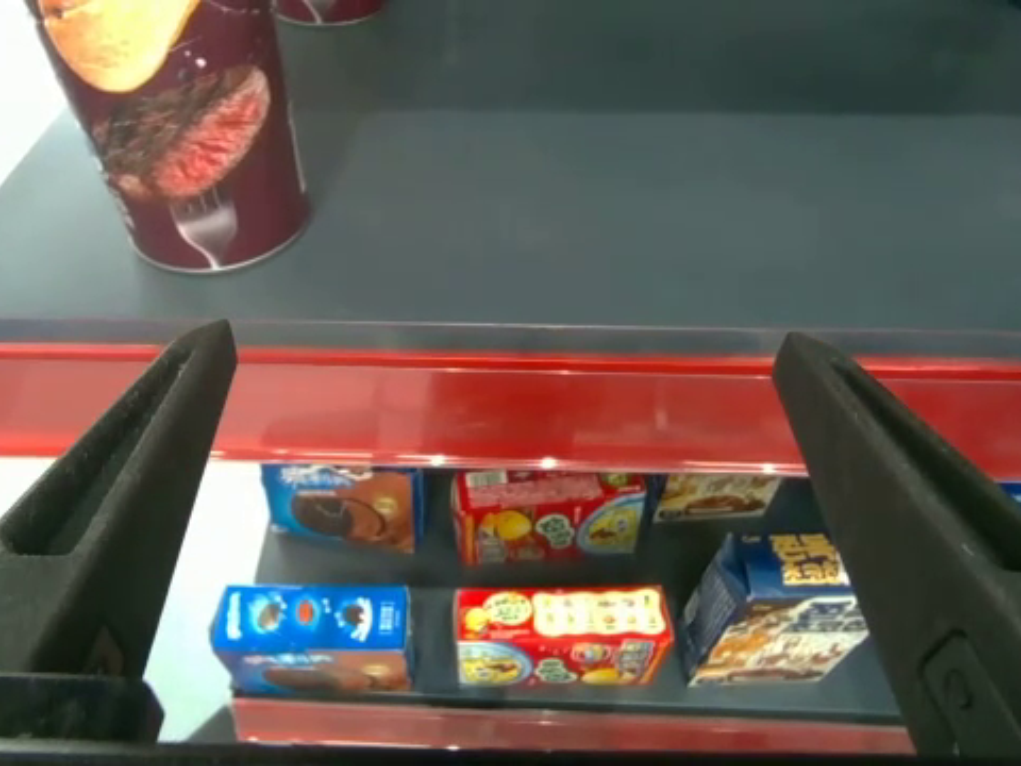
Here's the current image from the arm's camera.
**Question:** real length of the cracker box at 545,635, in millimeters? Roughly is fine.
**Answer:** around 149 mm

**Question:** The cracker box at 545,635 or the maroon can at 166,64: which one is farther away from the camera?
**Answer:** the cracker box

